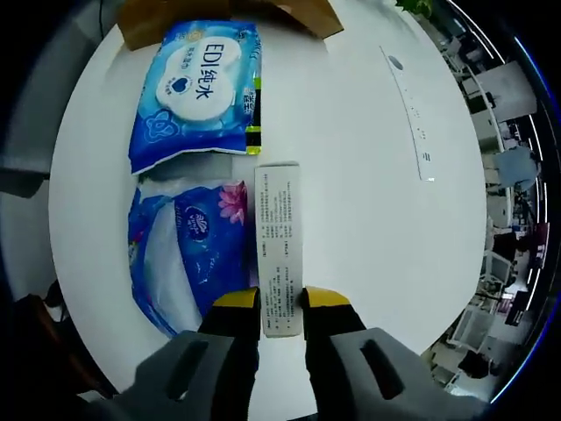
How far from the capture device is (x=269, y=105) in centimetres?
17.3

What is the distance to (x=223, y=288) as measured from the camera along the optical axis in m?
0.109

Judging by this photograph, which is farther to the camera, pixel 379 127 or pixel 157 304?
pixel 379 127

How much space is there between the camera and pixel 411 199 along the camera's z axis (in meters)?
0.222

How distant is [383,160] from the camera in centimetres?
20.8

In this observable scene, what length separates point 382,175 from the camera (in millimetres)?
207

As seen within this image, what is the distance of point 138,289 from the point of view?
0.091 metres

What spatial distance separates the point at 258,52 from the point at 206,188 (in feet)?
0.470

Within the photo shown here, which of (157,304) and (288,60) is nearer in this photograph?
(157,304)

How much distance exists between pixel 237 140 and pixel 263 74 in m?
0.116

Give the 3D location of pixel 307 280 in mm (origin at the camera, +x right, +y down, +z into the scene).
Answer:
(27, 75, 180)

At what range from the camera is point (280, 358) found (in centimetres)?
17.1

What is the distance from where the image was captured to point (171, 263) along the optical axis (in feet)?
0.312

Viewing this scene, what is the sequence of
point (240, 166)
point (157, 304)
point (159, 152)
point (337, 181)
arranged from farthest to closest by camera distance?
point (337, 181) → point (240, 166) → point (159, 152) → point (157, 304)

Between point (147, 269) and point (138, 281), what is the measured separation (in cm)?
1.6

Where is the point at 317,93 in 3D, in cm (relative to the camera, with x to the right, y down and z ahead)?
(4.3, -13.6, 18.7)

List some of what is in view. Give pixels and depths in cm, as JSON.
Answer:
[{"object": "slim white printed carton", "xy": [279, 246], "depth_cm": 11.1}, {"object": "white table", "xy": [368, 175], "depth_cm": 20.1}]

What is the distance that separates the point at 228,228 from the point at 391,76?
36.1 centimetres
